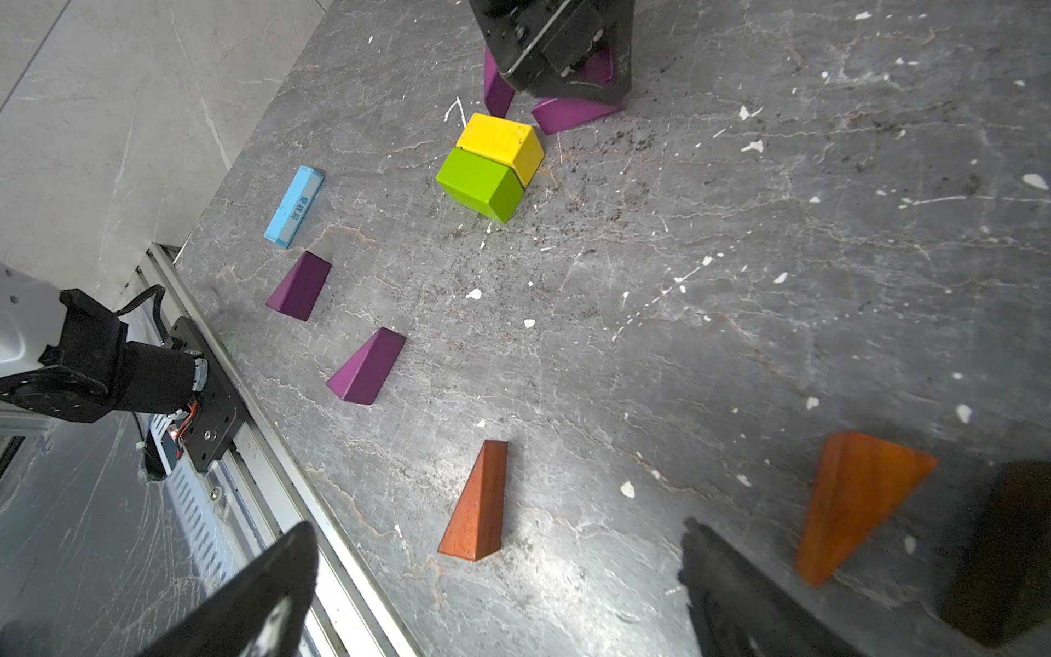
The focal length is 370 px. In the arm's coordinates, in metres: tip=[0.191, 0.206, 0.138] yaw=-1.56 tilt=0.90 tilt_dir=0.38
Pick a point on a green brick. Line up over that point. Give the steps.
Green brick: at (479, 183)
Where the gripper would land: (603, 505)
Offset right in the picture: about -0.066 m
Offset up in the picture: about 0.200 m
Picture right, in the arm's axes = (cos(yaw), sin(yaw)) = (cos(-1.56), sin(-1.56)) = (0.011, -1.000)
Picture up, in the arm's axes = (-sin(yaw), cos(yaw)) = (1.000, 0.011)
Move = offset right * picture right + offset up * picture up = -0.066 * (0.011, -1.000) + 0.200 * (1.000, 0.011) = (0.199, 0.068) m
New position = tip + move = (0.191, 0.206) + (0.199, 0.068) = (0.390, 0.274) m
Distance to move = sqrt(0.199^2 + 0.068^2) = 0.210 m
Lined up to begin with (within 0.02 m)? 0.210 >= 0.02, so no
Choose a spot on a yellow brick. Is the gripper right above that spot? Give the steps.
Yellow brick: at (501, 140)
Where the gripper would land: (603, 505)
Offset right in the picture: about -0.048 m
Offset up in the picture: about 0.229 m
Picture right, in the arm's axes = (cos(yaw), sin(yaw)) = (cos(-1.56), sin(-1.56)) = (0.011, -1.000)
Picture up, in the arm's axes = (-sin(yaw), cos(yaw)) = (1.000, 0.011)
Move = offset right * picture right + offset up * picture up = -0.048 * (0.011, -1.000) + 0.229 * (1.000, 0.011) = (0.228, 0.051) m
New position = tip + move = (0.191, 0.206) + (0.228, 0.051) = (0.419, 0.257) m
Distance to move = sqrt(0.228^2 + 0.051^2) = 0.234 m
Lined up (within 0.02 m)? 0.234 >= 0.02, so no
